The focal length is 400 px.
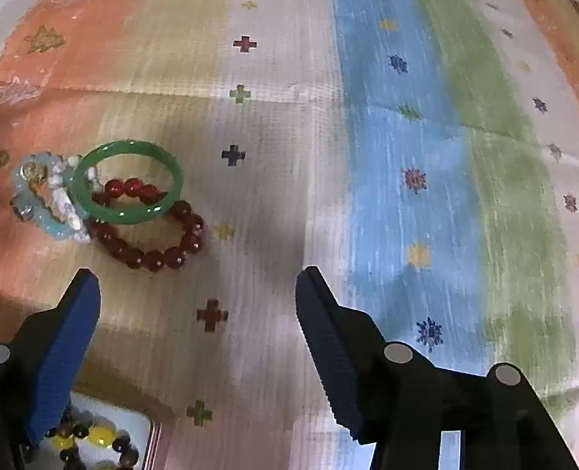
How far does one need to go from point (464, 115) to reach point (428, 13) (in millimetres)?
148

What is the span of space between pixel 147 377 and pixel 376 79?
0.941 feet

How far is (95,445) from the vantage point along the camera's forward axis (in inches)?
7.12

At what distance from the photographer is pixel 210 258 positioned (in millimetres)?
239

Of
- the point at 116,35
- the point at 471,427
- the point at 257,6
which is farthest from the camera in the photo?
the point at 257,6

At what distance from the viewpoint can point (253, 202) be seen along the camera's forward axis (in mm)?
258

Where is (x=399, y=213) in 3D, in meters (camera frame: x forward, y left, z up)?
(0.275, -0.079, 0.013)

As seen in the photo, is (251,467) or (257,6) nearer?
(251,467)

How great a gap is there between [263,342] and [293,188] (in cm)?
10.4

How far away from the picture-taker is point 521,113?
1.128ft

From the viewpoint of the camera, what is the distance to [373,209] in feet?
0.888

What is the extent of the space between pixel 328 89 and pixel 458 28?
21.3cm

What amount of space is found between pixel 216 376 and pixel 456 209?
0.208 metres

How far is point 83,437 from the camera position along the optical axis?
179mm

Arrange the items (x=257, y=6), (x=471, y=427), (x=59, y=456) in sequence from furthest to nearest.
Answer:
(x=257, y=6) → (x=59, y=456) → (x=471, y=427)

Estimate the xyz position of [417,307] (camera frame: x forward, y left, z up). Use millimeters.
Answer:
(251, -86, -49)

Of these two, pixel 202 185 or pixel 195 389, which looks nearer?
pixel 195 389

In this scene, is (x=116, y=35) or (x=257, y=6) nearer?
(x=116, y=35)

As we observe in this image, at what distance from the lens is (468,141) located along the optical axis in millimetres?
311

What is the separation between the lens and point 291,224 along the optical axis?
0.256 meters

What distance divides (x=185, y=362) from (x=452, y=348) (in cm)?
17.2

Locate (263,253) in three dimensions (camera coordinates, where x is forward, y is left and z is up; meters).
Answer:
(0.246, 0.016, -0.012)

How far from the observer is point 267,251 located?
247 millimetres
